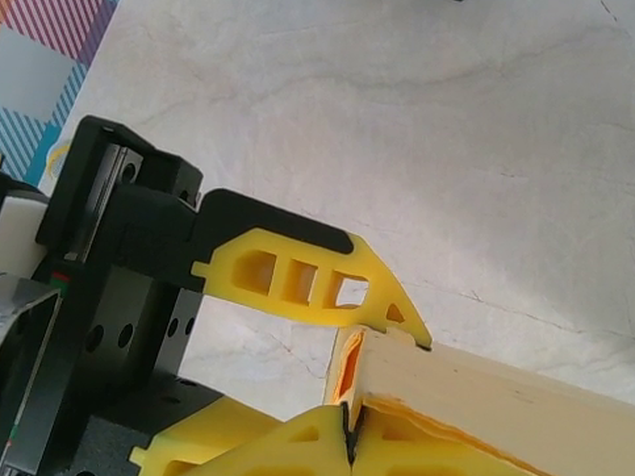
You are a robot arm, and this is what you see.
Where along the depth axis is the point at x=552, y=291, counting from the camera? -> Roughly 29.2 cm from the viewpoint.
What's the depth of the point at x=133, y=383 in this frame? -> 15.1 cm.
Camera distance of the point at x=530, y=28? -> Around 32.7 cm.
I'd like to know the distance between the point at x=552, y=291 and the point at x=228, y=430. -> Somewhere around 22.6 cm.
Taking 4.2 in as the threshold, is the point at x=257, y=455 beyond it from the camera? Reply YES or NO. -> NO
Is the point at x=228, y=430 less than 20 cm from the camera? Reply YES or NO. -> YES
